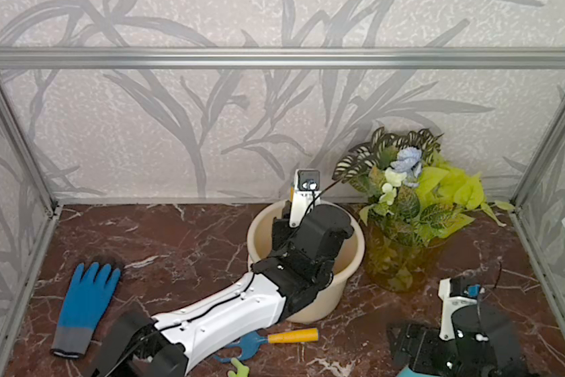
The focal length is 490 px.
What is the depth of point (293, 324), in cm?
101.1
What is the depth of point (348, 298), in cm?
105.5
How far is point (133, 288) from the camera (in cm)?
107.2
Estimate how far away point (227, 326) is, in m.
0.57
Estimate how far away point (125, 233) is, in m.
1.18
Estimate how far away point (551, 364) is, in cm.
95.9
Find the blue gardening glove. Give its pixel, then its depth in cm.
(87, 296), 104.5 cm
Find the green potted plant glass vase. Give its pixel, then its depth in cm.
(415, 199), 93.8 cm
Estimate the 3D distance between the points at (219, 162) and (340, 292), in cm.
44.0
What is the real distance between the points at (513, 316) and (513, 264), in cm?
14.8
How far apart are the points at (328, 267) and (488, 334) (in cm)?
22.8
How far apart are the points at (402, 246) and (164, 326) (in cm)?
65.3
